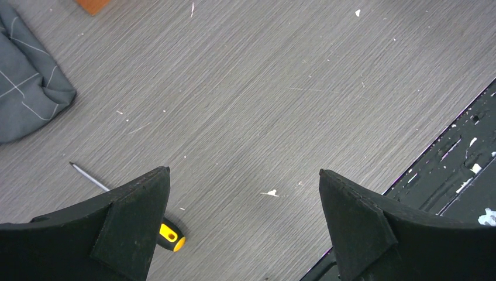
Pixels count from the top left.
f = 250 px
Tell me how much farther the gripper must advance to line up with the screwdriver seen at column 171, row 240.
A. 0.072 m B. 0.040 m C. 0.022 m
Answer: C. 0.022 m
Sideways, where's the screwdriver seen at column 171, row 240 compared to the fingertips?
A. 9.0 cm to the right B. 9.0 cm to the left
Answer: B. 9.0 cm to the left
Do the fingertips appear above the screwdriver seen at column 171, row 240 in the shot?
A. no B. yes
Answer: B. yes
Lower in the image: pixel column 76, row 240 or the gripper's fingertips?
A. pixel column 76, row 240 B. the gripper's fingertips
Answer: A. pixel column 76, row 240
